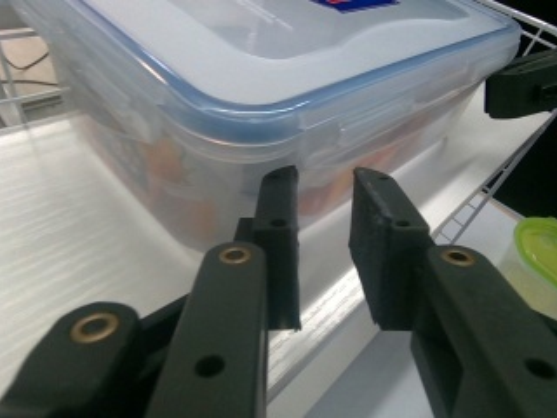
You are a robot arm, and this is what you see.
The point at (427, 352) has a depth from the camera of 7.6 centimetres.
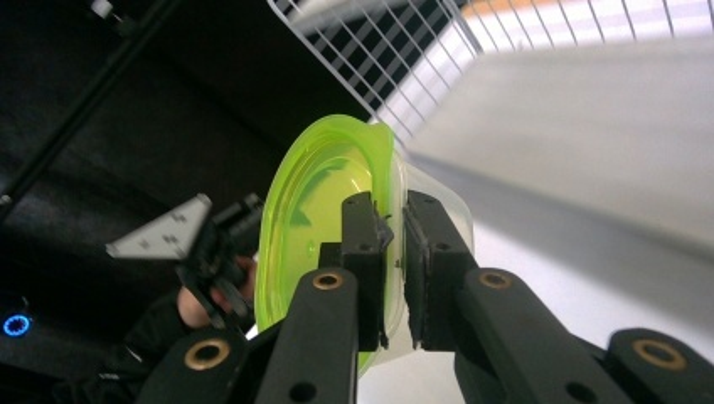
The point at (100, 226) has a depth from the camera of 106.3 centimetres.
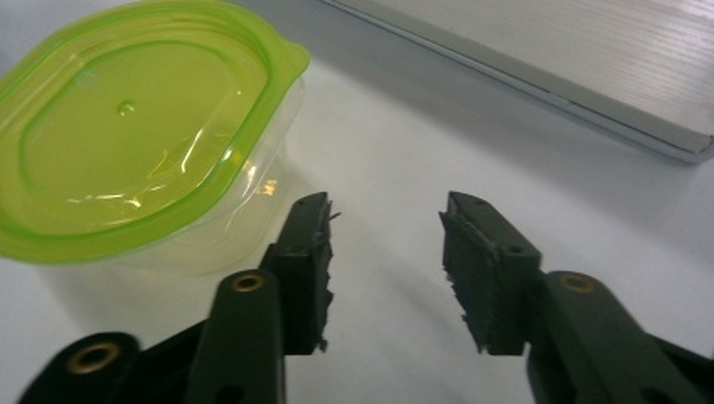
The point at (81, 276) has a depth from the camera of 15.6 centimetres.
